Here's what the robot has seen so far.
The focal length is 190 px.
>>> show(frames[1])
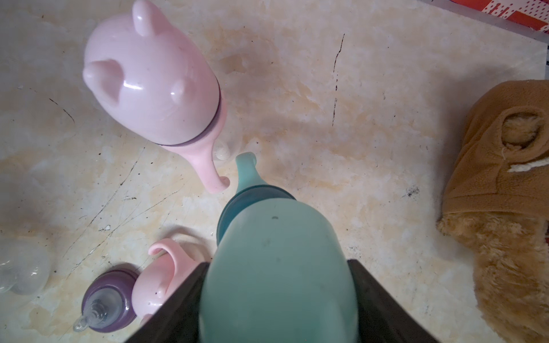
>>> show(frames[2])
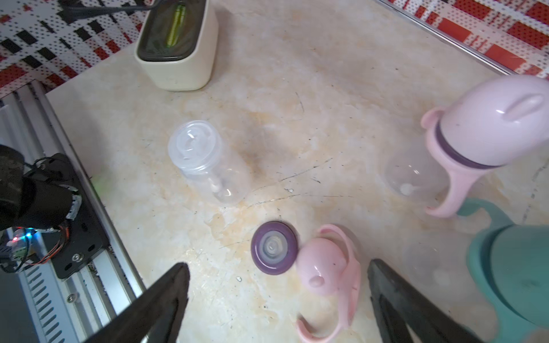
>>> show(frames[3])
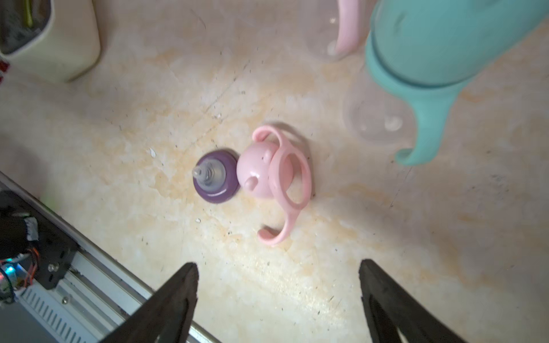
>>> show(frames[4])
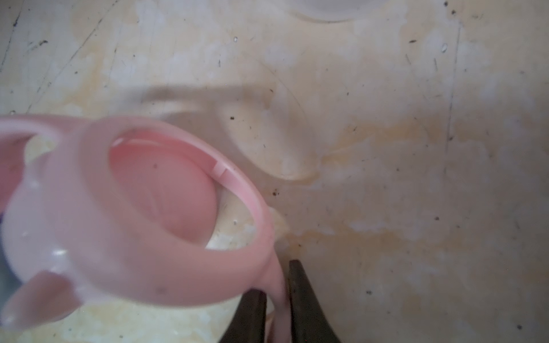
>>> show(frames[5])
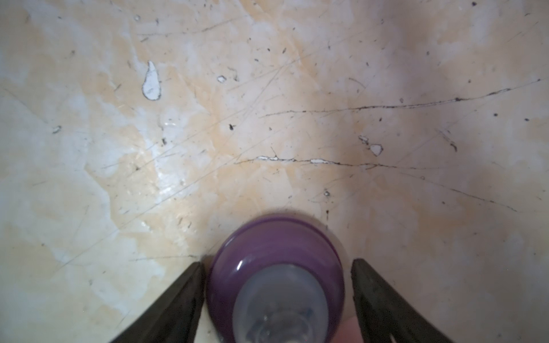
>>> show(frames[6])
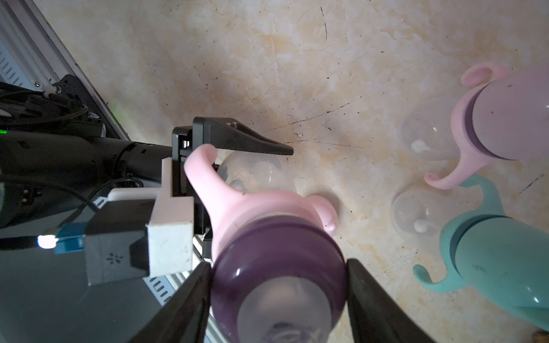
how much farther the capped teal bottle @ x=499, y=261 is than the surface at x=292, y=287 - 2.9 inches
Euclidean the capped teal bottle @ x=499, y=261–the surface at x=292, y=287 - 7.2 inches
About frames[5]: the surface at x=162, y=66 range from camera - 3.7 inches
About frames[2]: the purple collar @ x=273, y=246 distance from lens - 10.3 inches
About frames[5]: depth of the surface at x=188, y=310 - 3.2 inches
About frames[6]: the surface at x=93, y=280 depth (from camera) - 3.6 inches
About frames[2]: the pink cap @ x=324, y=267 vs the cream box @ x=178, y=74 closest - The pink cap
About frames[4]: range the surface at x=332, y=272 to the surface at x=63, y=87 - 7.4 inches
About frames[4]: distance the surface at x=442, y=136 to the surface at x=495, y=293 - 2.8 inches
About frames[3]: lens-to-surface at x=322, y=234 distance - 9.2 inches
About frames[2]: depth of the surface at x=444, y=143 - 7.5 inches
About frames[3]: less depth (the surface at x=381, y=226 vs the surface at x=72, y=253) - The surface at x=381, y=226
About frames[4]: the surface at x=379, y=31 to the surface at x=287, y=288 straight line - 5.0 inches
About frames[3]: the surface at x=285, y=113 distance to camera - 10.4 inches
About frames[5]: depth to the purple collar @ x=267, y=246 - 3.2 inches
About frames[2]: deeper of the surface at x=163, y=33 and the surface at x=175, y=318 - The surface at x=163, y=33
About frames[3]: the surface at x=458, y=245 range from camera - 8.0 inches
